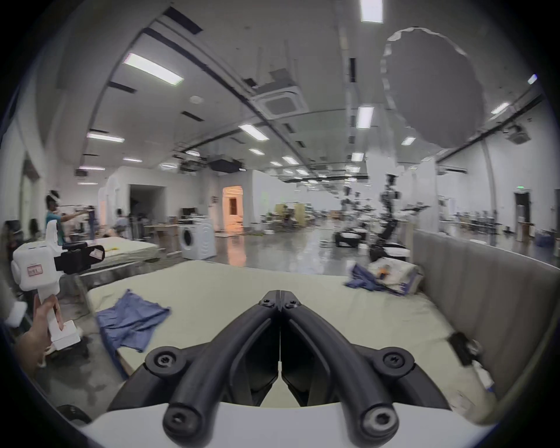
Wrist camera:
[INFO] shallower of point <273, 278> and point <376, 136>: point <273, 278>
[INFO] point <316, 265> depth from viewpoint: 288 centimeters
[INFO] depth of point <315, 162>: 791 centimeters
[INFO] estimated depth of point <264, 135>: 496 centimeters
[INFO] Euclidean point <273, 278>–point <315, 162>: 784 centimeters
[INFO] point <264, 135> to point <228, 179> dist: 349 centimeters
